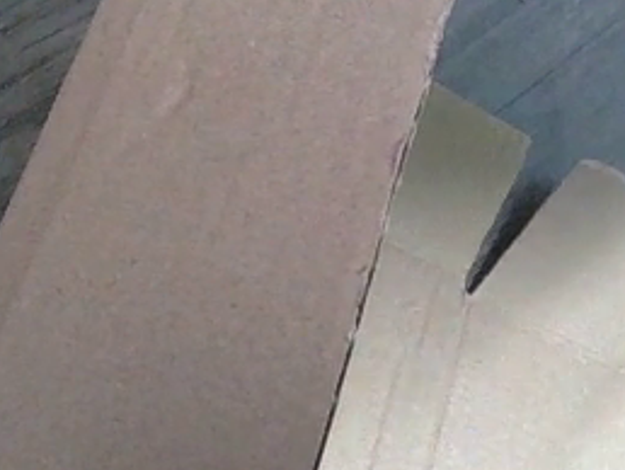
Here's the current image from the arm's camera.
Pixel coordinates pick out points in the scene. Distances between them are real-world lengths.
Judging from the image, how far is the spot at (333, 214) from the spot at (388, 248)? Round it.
Around 11 centimetres.
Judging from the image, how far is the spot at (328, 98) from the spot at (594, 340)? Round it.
Around 15 centimetres.
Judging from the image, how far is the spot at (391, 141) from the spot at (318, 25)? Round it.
Around 2 centimetres.
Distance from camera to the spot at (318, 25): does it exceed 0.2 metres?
No.
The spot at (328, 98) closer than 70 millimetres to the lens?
No.
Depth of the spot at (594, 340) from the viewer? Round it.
Depth: 25 centimetres.
